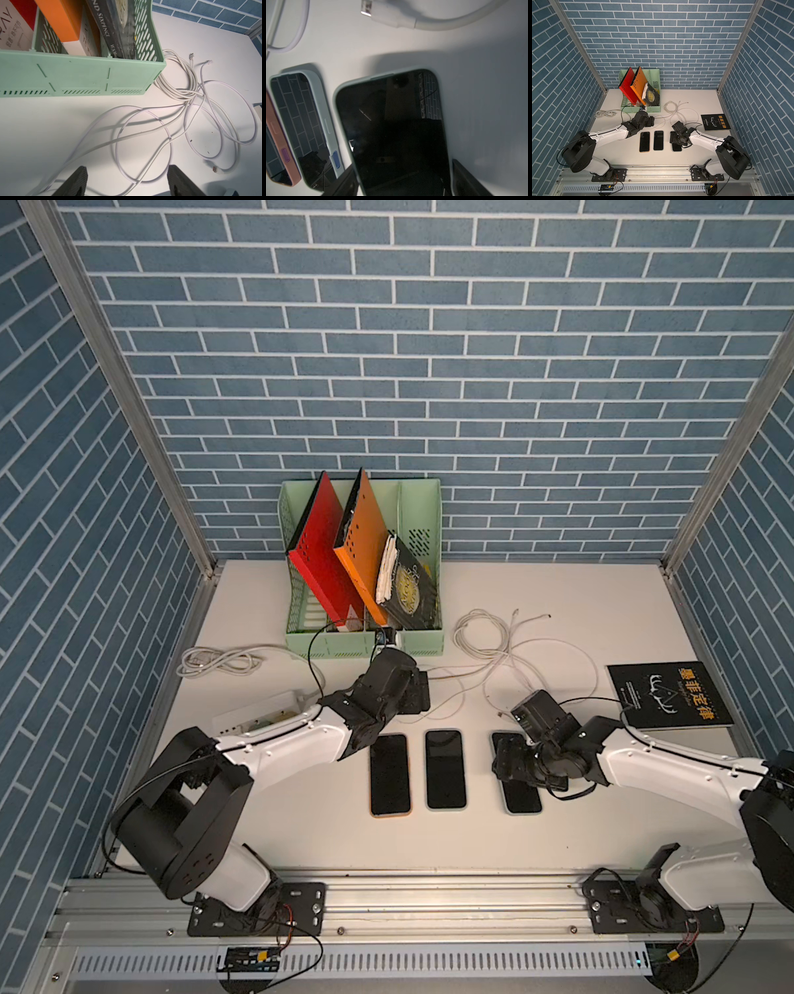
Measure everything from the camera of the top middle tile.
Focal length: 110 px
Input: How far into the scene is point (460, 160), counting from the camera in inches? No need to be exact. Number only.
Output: 3
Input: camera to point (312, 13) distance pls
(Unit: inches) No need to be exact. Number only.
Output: 4
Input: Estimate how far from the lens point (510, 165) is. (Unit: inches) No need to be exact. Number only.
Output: 3
